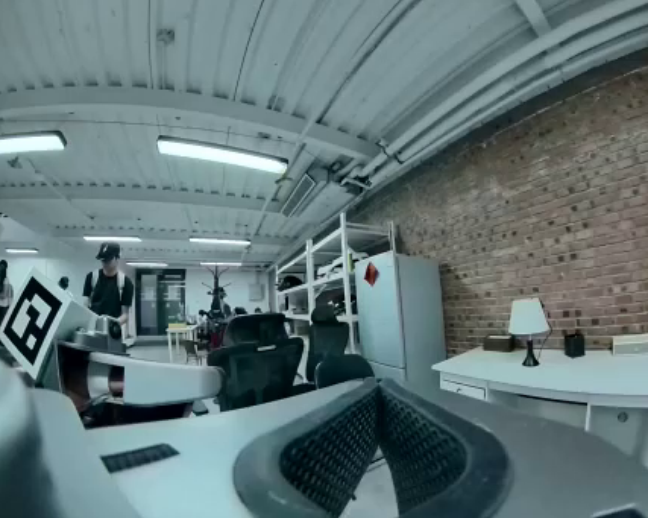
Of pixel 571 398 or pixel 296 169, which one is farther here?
pixel 296 169

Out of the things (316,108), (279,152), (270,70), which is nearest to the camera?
(270,70)

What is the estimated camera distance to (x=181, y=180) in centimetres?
310.6

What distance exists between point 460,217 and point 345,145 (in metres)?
1.366

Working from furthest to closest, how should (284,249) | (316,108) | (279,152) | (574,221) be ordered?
(284,249)
(279,152)
(316,108)
(574,221)

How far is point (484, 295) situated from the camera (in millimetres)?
1419

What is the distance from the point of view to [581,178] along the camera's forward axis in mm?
798

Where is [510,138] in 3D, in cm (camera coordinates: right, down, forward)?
(133.1, -93.3, 123.8)

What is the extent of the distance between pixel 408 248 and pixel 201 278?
495.4 centimetres

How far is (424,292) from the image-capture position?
1.633 metres

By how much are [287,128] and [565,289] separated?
2518mm

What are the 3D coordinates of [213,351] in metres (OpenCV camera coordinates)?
(-0.499, 0.395, 0.963)

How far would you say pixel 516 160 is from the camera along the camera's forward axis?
1.202 meters

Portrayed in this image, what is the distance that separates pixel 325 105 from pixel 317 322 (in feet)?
6.413

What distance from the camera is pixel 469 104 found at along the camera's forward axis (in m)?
1.280

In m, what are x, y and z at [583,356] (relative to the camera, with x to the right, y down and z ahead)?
(1.335, 0.525, 0.665)

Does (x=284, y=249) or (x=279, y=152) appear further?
(x=284, y=249)

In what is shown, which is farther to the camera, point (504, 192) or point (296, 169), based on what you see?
point (296, 169)

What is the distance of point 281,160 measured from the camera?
217.8 cm

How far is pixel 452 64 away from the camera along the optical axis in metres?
1.309

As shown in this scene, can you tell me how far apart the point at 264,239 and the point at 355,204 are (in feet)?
8.182

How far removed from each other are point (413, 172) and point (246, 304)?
158.66 inches

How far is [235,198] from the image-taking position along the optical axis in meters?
3.667
